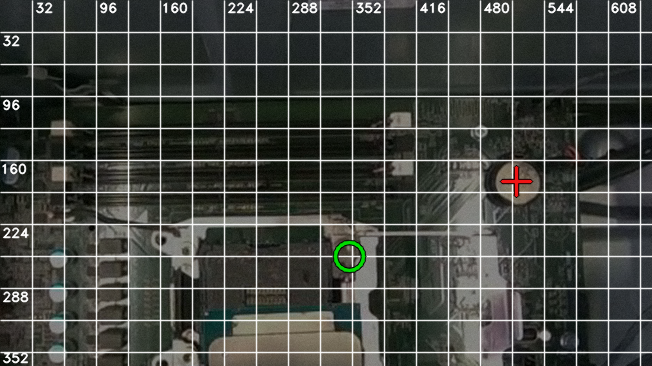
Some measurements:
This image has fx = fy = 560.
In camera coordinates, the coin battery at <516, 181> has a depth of 24.6 centimeters.
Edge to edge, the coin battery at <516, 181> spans 2.5 centimeters.
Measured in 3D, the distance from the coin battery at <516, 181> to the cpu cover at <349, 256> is 8.2 centimeters.
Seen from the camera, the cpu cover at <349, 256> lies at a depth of 24.3 centimeters.
